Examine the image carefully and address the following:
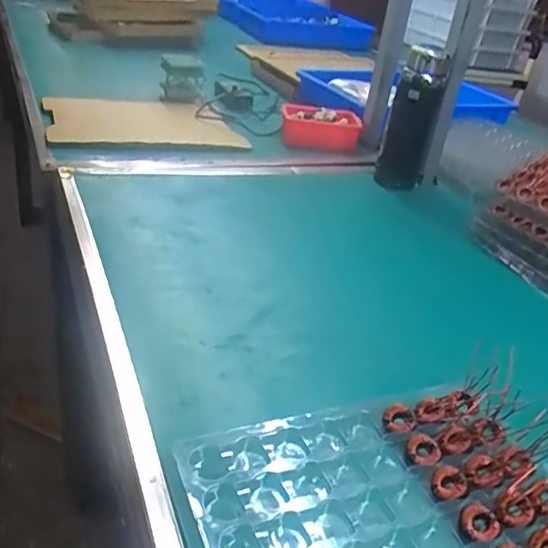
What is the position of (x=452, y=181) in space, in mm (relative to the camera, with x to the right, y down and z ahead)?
(326, -169, 1065)

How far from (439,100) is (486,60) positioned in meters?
1.640

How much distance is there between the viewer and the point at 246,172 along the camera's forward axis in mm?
1003

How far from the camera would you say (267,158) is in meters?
1.087

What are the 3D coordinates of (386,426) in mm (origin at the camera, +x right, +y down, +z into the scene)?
(95, 129, 493)

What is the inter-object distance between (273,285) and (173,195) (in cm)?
25.1

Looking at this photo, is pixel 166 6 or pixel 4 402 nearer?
pixel 4 402

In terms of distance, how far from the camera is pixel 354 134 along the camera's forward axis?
3.815 feet

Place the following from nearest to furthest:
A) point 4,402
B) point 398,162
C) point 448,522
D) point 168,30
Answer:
point 448,522 < point 398,162 < point 4,402 < point 168,30

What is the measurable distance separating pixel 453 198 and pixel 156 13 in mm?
1346

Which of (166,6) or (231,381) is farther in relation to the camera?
(166,6)

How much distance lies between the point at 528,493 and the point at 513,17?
2400 millimetres

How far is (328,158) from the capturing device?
1.128 metres

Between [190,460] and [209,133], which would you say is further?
[209,133]

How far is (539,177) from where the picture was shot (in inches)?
32.62

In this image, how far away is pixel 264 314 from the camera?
2.078 ft

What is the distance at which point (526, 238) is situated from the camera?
31.60 inches

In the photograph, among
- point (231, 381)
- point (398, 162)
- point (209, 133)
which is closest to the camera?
point (231, 381)

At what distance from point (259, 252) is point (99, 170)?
1.017 ft

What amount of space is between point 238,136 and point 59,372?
76.8 cm

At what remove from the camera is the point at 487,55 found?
7.840ft

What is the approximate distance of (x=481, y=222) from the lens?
86.9cm

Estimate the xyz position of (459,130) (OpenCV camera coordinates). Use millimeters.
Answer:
(373, -289, 1172)
